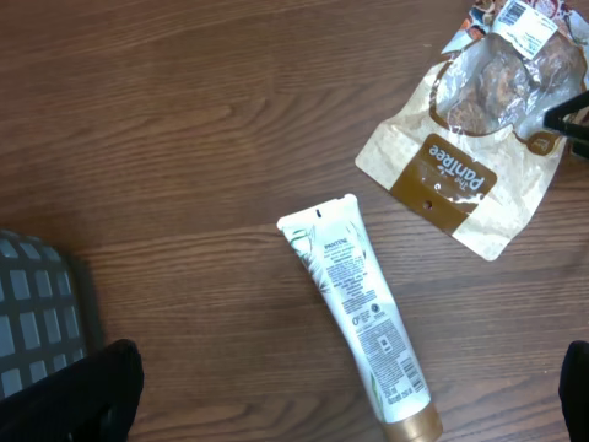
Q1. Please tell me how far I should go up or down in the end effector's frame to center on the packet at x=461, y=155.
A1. down by 1.2 inches

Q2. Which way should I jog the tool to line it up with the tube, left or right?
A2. left

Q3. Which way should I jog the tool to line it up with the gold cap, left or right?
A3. right

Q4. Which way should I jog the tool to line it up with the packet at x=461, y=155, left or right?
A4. right

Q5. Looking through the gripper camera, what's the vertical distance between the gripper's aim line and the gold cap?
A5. down by 8.1 inches

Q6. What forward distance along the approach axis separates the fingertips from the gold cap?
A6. 5.5 inches

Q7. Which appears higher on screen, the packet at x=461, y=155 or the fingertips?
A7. the packet at x=461, y=155

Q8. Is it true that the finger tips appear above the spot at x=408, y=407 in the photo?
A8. yes

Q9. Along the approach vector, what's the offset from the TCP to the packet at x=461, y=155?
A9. 10.8 inches

